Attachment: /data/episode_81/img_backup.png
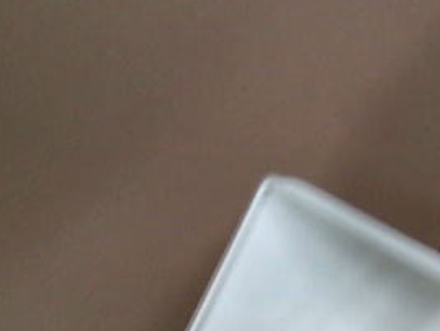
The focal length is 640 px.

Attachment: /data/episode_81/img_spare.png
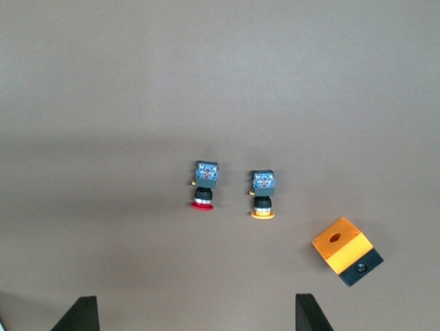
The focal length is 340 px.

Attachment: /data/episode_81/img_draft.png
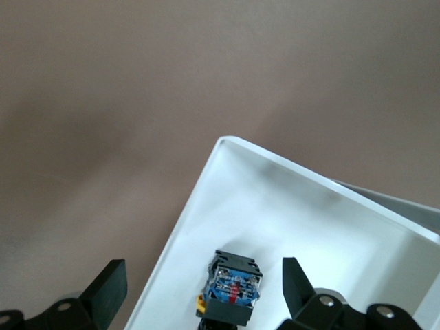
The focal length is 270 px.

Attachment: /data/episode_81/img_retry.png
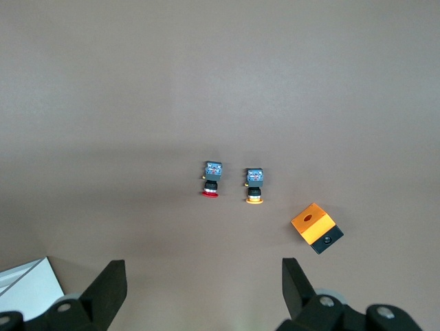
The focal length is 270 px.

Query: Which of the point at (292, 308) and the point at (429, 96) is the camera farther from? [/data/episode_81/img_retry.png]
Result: The farther one is the point at (429, 96).
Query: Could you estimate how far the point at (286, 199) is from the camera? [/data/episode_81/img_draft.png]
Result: 23.0 cm.
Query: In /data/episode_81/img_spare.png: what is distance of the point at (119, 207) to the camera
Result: It's roughly 56.5 cm from the lens.
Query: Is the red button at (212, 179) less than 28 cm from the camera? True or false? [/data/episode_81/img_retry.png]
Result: False.
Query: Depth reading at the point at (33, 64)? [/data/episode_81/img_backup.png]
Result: Its depth is about 35.9 cm.
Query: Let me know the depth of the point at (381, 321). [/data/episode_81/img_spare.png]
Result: That's 63.2 cm.
